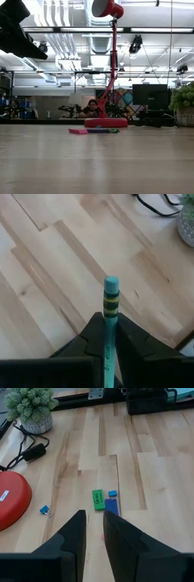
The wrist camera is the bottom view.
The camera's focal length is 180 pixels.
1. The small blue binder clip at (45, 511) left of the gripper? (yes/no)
yes
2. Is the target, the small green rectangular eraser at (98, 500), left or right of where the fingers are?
right
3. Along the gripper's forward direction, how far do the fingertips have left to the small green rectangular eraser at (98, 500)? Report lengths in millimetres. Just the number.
194
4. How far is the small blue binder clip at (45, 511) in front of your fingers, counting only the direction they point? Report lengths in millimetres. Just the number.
193
